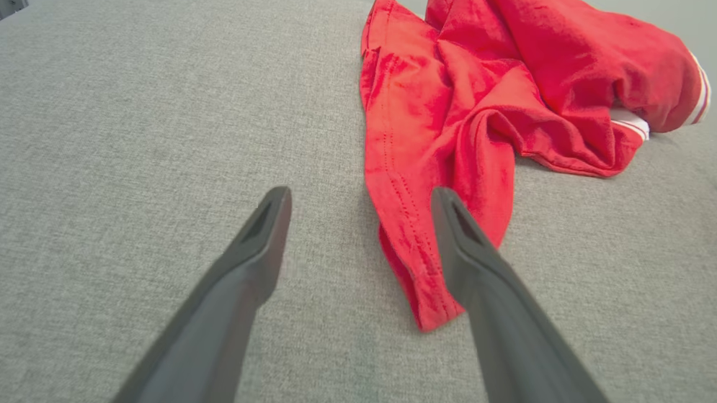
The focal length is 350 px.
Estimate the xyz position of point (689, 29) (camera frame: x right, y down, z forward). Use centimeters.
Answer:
(70.1, -36.3, 70.4)

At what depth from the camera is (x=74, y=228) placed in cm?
15.1

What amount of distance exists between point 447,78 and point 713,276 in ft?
0.680

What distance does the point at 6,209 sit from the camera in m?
0.149

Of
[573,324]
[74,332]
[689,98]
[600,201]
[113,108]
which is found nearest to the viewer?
[74,332]

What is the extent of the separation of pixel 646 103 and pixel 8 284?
377mm

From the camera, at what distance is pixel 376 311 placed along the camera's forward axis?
0.159 metres

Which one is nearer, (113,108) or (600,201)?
(113,108)

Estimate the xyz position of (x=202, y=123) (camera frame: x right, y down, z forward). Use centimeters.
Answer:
(-9.2, -4.6, 20.2)

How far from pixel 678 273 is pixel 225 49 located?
13.04 inches

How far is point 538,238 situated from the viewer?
0.198m

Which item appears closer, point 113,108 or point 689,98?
point 113,108

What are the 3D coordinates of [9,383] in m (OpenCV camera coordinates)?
(-0.126, 0.066, 0.120)

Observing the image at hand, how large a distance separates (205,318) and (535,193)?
207 millimetres

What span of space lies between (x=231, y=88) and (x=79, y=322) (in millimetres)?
156

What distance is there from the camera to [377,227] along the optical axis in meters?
0.182

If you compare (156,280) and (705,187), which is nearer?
(156,280)

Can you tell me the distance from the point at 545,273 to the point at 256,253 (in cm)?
16.3

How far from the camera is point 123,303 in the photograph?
0.139 meters

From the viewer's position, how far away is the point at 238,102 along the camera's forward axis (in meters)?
0.219

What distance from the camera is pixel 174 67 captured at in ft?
0.758

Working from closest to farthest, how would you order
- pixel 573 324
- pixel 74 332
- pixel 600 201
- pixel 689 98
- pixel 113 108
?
pixel 74 332, pixel 573 324, pixel 113 108, pixel 600 201, pixel 689 98

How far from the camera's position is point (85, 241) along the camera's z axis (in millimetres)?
149
